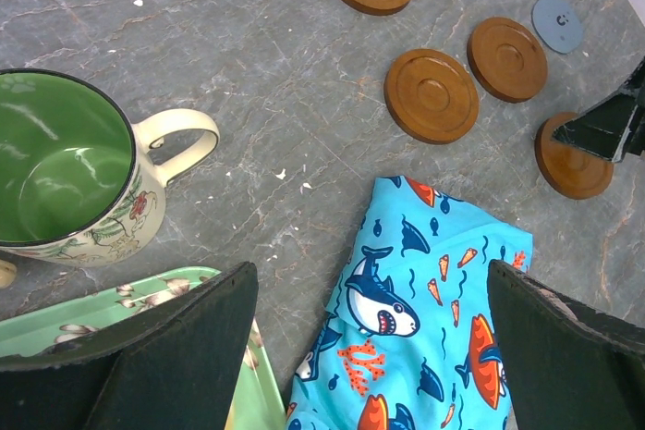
If the green-lined mug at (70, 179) slid a bit rightward in the camera's view, would the room between it and the gripper become smaller or larger? Smaller
Imagine arms parked at each side of the frame. Which arm, left or right, would need to stretch less to reach the ringed brown wooden coaster at (508, 64)? Right
Relative to the green-lined mug, does the gripper go away from or toward it when sliding slightly left in the camera's view? Toward
